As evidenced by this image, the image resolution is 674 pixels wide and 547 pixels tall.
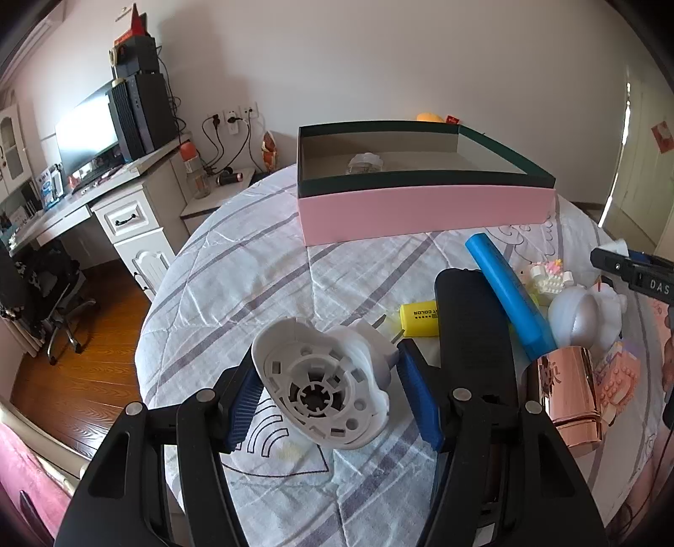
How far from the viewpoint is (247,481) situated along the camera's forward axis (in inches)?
3.56

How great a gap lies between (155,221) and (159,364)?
868 mm

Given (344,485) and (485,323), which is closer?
(344,485)

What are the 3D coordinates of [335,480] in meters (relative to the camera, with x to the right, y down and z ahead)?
(0.002, 0.092, 0.091)

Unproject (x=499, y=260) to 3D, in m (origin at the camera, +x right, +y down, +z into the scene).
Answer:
(0.101, -0.010, 0.131)

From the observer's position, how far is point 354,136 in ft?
1.19

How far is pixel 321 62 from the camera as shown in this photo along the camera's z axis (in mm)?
901

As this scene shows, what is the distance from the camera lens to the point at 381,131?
360 millimetres

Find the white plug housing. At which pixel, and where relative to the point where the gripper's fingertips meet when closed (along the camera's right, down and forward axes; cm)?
(324,391), offset (-0.2, 1.1, -3.4)

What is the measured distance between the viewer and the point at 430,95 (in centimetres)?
104.1

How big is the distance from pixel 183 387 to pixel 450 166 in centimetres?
41.3

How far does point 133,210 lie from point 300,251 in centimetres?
88.9

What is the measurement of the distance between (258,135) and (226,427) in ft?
4.35

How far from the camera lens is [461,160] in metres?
0.36

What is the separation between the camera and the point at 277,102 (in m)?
1.01

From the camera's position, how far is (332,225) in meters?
0.21

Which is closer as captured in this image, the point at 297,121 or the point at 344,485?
the point at 344,485
